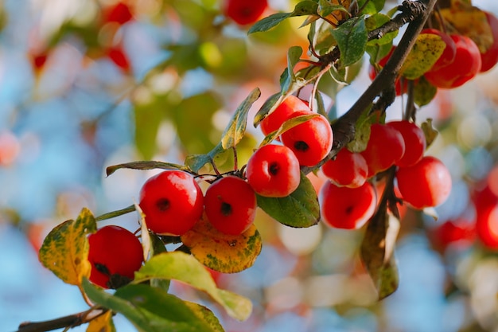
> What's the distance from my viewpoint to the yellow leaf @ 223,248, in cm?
Looks like 42 centimetres.
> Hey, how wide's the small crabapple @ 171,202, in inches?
1 inch, roughly.
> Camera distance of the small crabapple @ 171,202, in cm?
Maybe 40 centimetres.
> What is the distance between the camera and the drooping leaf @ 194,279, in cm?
That's 35 centimetres.
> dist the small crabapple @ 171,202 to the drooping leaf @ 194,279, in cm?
Around 5 centimetres, point to point.
